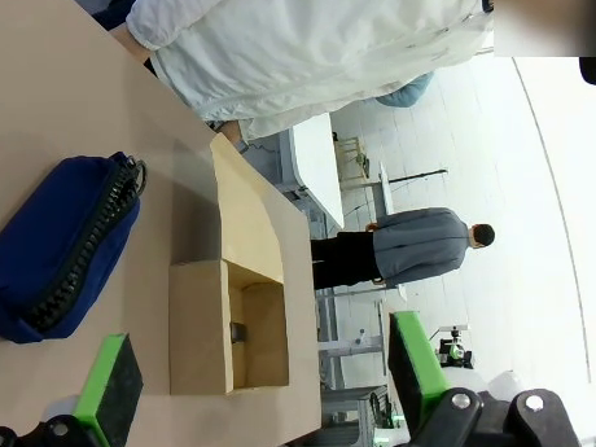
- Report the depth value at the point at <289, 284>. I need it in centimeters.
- 110.2 cm
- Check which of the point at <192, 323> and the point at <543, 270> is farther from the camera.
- the point at <543, 270>
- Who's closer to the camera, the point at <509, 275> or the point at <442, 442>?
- the point at <442, 442>
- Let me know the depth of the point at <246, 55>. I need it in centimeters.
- 73.8 cm
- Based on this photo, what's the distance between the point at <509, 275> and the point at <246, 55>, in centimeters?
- 405.5 cm
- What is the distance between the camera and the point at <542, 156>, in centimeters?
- 427.5 cm
